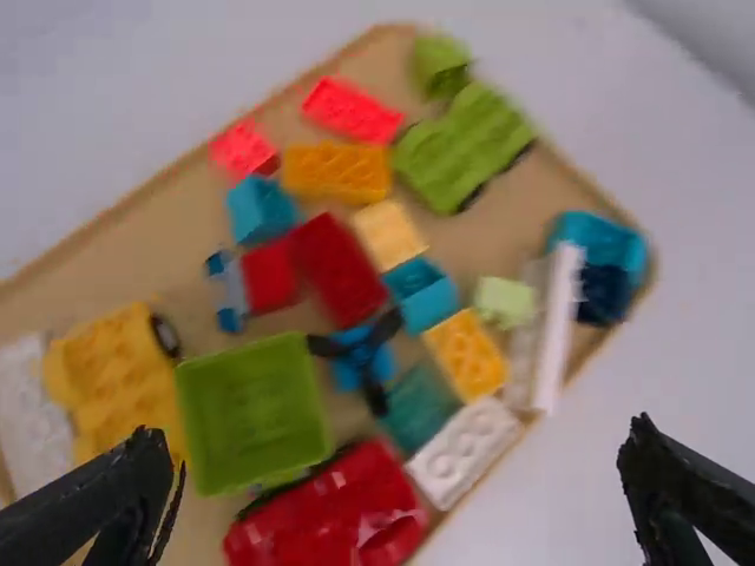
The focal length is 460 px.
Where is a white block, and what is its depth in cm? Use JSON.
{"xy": [464, 449], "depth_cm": 25.7}
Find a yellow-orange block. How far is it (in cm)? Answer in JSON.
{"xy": [466, 354], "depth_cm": 26.4}
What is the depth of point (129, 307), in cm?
25.4
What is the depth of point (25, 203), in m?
0.285
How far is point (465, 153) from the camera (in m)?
0.293
